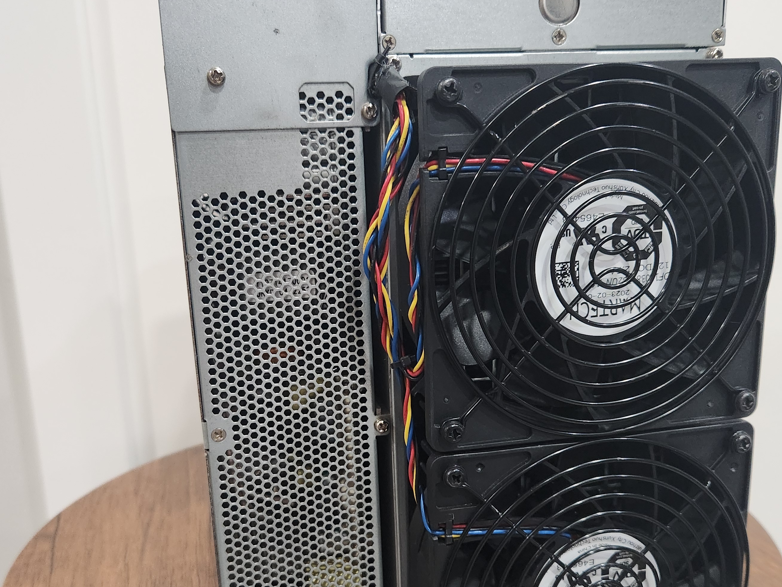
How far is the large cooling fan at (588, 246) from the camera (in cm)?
27.1
